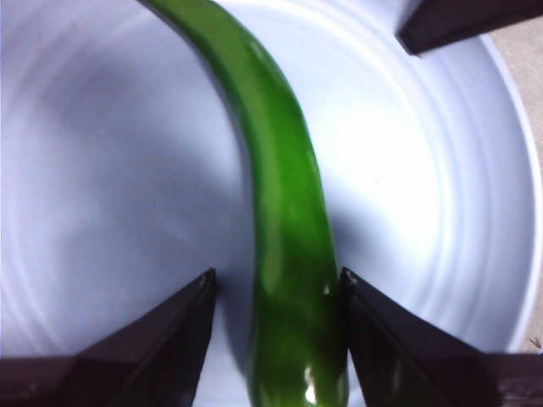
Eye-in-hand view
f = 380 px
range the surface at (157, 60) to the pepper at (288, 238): 3.0 inches
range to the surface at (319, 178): 5.0 inches
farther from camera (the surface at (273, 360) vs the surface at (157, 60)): The surface at (157, 60)
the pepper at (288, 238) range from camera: 4.6 inches
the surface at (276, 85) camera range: 5.0 inches
